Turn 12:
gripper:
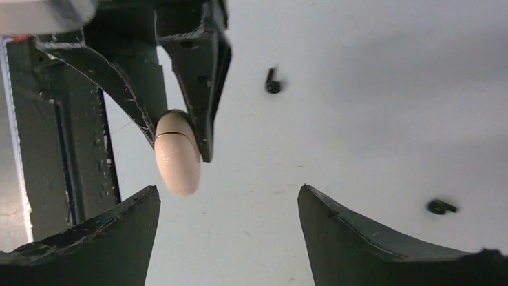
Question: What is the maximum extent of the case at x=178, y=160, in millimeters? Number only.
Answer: 54

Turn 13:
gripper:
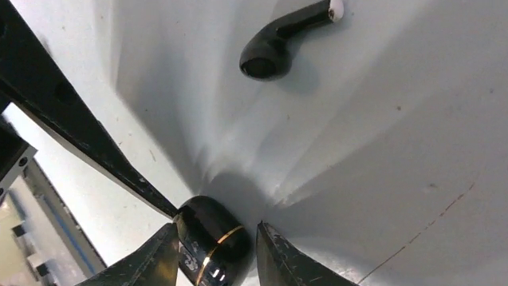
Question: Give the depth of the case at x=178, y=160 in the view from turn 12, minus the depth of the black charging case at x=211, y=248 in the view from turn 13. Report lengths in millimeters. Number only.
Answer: 23

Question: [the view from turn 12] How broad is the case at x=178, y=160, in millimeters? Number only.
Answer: 25

